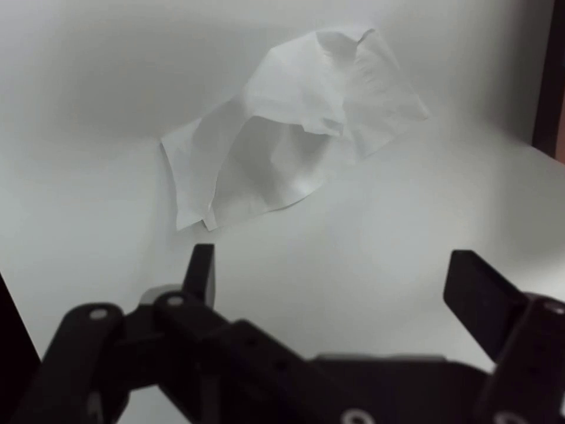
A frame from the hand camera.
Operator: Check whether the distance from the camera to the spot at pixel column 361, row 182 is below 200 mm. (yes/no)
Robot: No.
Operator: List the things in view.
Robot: A crumpled white sheet on a pale surface, a black gripper, and a dark-edged, reddish object partly visible at the right.
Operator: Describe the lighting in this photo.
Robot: Dim and uneven, with soft shadows
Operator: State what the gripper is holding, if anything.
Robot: Nothing; its jaws are open
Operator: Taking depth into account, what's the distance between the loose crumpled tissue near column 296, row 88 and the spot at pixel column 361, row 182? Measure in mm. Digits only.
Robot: 95
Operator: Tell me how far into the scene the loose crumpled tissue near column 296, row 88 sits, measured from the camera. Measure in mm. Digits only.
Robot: 345
